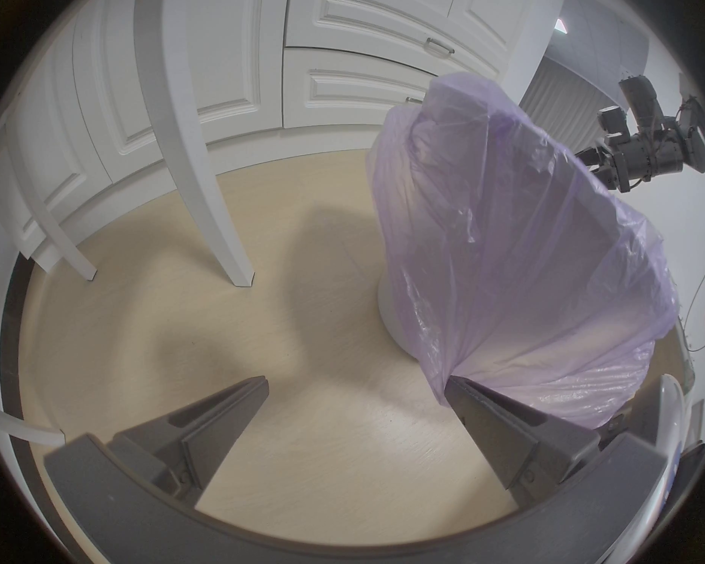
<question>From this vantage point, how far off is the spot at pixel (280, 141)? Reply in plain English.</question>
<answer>Roughly 39.2cm from the viewpoint.</answer>
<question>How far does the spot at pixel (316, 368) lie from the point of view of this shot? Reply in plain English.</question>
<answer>It's roughly 21.1cm from the lens.</answer>
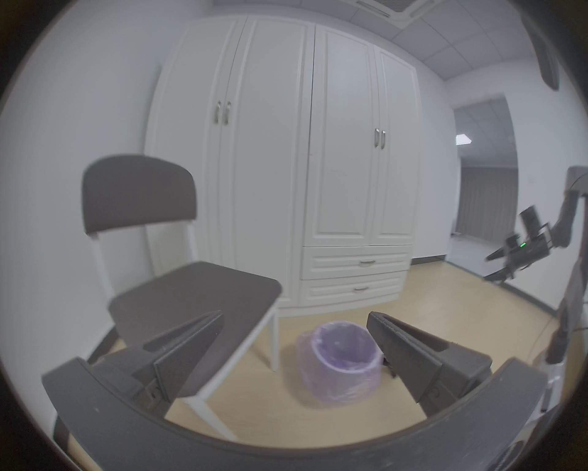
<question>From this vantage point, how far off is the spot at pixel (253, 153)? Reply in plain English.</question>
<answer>Roughly 63.3cm from the viewpoint.</answer>
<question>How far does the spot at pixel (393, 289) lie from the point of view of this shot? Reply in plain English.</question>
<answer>It's roughly 99.0cm from the lens.</answer>
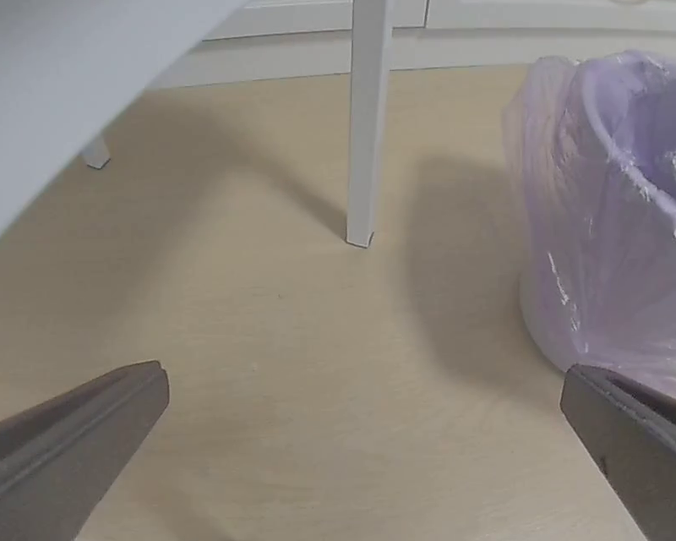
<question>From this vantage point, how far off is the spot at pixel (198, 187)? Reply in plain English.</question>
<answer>Roughly 52.2cm from the viewpoint.</answer>
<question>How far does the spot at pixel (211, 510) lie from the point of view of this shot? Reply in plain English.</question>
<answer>It's roughly 34.2cm from the lens.</answer>
